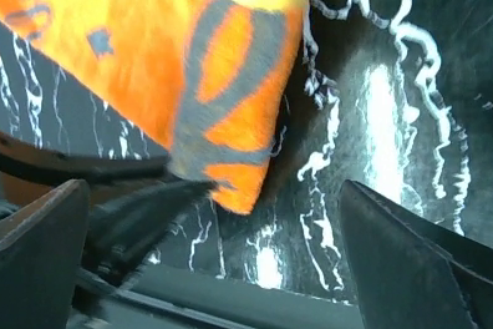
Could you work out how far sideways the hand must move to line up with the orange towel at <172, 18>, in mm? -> Should be 26 mm left.
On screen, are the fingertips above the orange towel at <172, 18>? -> No.
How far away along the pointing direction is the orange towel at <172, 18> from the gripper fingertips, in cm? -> Looks like 17.2 cm.
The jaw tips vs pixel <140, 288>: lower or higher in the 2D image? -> In the 2D image, the jaw tips appear higher than pixel <140, 288>.
